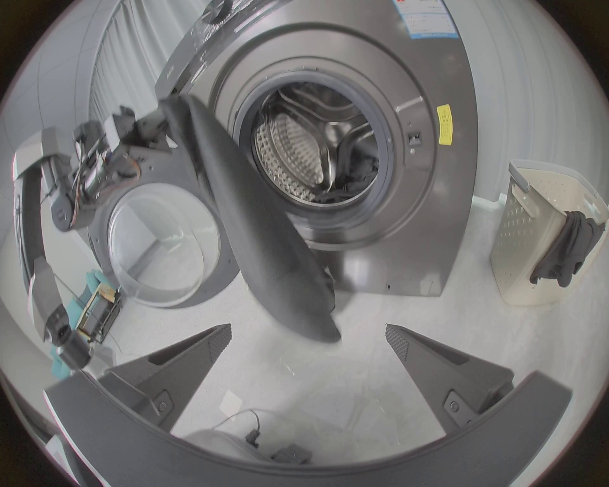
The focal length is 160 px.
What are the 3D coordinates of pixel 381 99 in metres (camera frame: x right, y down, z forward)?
(0.103, -0.197, 0.166)

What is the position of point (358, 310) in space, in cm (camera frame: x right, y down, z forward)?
(17.3, 21.8, 50.0)

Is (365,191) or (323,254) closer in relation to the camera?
(365,191)

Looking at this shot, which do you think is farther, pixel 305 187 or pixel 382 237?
pixel 305 187

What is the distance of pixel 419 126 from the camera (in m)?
0.17

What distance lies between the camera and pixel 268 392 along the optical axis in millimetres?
401

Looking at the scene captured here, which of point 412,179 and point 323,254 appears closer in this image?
point 412,179

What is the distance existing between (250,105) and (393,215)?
1.088 ft

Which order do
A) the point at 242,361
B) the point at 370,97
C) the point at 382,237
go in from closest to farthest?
the point at 370,97 < the point at 382,237 < the point at 242,361

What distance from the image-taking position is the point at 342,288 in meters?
0.55

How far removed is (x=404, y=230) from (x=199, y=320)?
985mm

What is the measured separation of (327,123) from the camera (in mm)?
436

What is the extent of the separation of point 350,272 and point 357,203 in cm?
20.8

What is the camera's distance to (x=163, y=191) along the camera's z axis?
28.9 centimetres

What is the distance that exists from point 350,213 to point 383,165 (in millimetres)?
135

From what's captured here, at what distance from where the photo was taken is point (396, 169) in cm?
22.9

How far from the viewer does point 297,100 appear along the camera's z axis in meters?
0.42

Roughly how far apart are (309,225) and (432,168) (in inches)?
11.25

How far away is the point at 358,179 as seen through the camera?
575 millimetres

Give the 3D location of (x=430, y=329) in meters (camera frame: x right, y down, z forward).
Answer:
(0.355, 0.242, 0.363)

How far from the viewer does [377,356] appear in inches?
14.86

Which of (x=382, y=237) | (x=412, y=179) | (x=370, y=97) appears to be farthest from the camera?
(x=382, y=237)

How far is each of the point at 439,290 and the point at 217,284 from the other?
637mm
